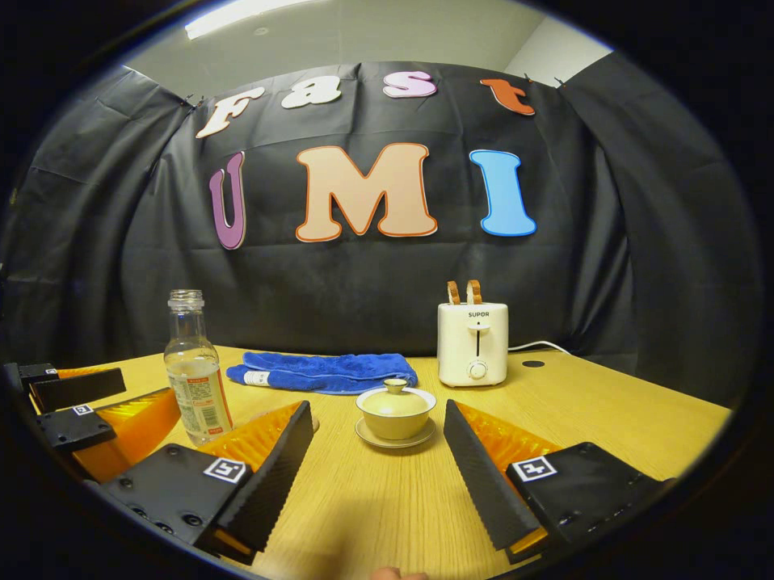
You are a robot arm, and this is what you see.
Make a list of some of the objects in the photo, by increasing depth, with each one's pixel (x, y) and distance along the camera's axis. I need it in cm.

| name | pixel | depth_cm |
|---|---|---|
| clear glass bottle | [191, 361] | 19.6 |
| white toaster | [473, 339] | 43.3 |
| blue towel | [347, 374] | 48.0 |
| blue letter I | [506, 216] | 62.6 |
| orange letter M | [395, 175] | 63.7 |
| purple letter U | [231, 237] | 66.9 |

